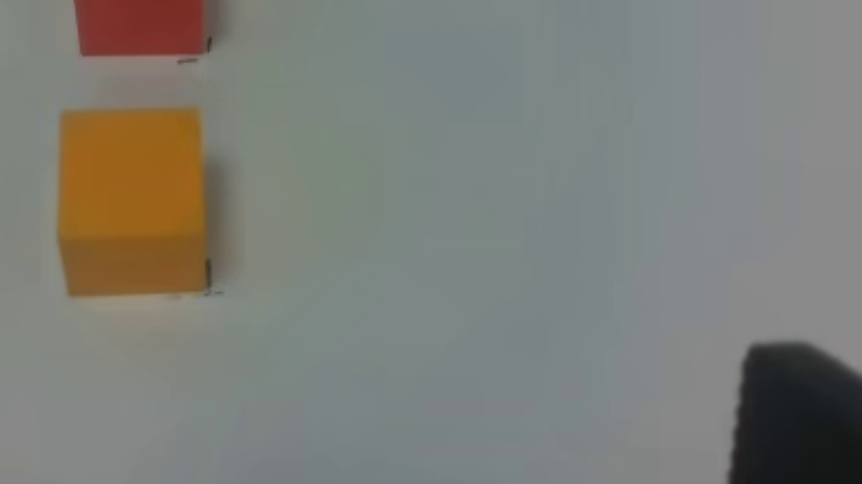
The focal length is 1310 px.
[request] How far forward, along the gripper's axis, is the orange block @ (128, 163) from the tips of the jaws?
[reply] That'd be 23.6cm.
[request] How far must I translate sideways so my jaws align with the orange block @ (128, 163)?
[reply] Best guess: 3.0cm to the left.
